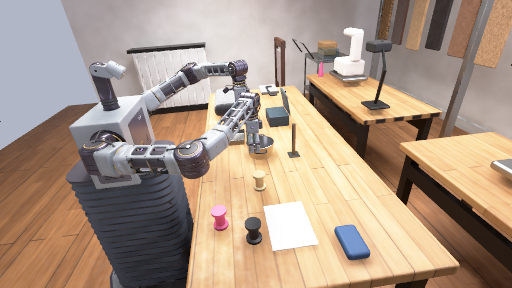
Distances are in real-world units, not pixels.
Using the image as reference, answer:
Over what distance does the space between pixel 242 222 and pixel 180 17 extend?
4.026 metres

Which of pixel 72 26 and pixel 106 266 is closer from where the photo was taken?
pixel 106 266

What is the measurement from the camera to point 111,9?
398.7 cm

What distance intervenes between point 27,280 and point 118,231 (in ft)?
4.062

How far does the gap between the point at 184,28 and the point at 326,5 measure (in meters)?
2.437

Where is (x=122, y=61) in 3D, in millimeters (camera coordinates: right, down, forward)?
(-2291, -1416, 4359)

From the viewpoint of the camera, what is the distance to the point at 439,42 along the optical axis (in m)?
2.785

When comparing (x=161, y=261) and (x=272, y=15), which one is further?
(x=272, y=15)

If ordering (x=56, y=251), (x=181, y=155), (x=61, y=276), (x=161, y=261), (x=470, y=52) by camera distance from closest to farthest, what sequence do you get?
(x=181, y=155)
(x=161, y=261)
(x=61, y=276)
(x=56, y=251)
(x=470, y=52)

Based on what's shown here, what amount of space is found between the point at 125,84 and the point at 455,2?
512.5cm

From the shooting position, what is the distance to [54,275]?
1.823 m

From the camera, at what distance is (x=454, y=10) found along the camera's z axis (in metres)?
3.304

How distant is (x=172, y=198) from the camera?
1.216 m

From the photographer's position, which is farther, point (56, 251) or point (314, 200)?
point (56, 251)

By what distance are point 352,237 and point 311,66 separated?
4.269 meters

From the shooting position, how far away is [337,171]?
4.791 feet

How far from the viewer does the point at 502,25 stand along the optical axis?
2.137 m

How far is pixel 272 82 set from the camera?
4855 millimetres

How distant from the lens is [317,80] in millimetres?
3200

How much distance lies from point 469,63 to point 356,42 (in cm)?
107.7

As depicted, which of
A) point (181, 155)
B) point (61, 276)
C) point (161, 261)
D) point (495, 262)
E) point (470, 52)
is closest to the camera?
point (181, 155)

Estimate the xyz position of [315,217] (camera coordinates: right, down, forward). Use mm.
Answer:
(272, 336, 1163)

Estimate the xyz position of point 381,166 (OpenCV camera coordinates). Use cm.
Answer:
(134.8, 24.2, 272.9)
